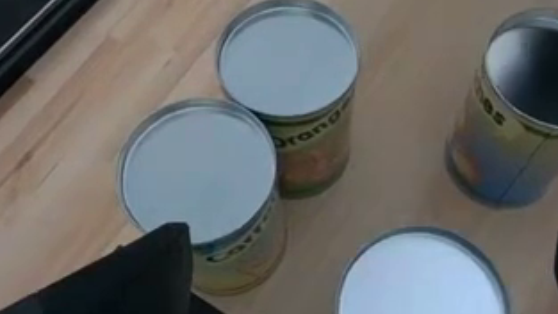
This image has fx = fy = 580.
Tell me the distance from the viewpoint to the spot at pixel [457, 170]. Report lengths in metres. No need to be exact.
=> 0.34 metres
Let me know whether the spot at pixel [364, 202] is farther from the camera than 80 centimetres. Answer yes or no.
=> no
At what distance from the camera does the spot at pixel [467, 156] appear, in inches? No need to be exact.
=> 12 inches
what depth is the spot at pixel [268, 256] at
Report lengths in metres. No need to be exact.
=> 0.29 metres
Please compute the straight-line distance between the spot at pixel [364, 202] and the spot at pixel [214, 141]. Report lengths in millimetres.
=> 118 millimetres
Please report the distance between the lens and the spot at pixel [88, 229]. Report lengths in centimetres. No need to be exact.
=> 50 centimetres
